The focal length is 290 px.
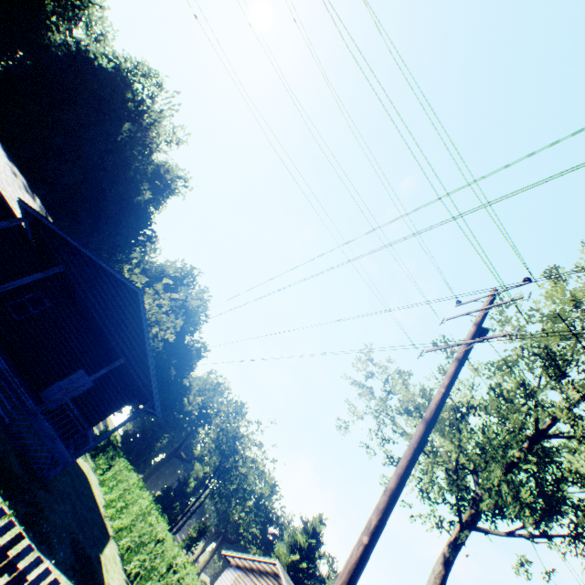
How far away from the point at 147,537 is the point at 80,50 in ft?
172

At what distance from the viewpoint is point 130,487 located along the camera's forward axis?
21.1 meters

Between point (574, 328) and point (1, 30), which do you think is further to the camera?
point (1, 30)

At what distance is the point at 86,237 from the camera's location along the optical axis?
5203 centimetres

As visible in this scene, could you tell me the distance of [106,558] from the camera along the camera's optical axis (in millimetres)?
12812

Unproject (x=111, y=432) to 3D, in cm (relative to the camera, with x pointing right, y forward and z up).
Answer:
(-803, 1295, -621)

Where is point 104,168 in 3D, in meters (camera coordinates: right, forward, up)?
(-24.74, 38.53, 16.32)

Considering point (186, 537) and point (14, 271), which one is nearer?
point (14, 271)

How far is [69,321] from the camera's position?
668 inches

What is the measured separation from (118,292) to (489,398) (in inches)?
645

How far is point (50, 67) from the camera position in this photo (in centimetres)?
3694

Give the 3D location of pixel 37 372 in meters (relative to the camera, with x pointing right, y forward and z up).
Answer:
(-13.67, 15.66, -4.28)

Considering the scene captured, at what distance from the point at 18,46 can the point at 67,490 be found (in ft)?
194

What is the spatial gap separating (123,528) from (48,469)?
282 inches

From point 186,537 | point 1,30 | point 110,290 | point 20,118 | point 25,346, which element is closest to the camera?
point 110,290

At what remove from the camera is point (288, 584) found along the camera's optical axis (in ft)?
69.7

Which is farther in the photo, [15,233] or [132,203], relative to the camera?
[132,203]

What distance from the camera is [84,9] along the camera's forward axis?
174 ft

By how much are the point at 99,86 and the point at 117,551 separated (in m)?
51.9

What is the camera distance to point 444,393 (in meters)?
5.85

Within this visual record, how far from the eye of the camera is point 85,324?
17.4m

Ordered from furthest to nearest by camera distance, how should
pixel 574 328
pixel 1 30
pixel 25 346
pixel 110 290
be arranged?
pixel 1 30 → pixel 25 346 → pixel 110 290 → pixel 574 328

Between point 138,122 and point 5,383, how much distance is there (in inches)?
1800
